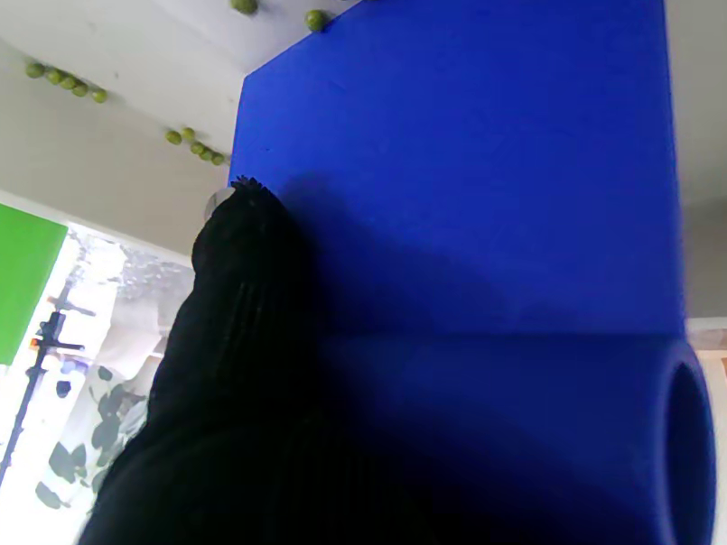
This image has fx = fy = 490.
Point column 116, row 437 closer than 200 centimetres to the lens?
yes
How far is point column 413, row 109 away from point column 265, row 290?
~44 millimetres
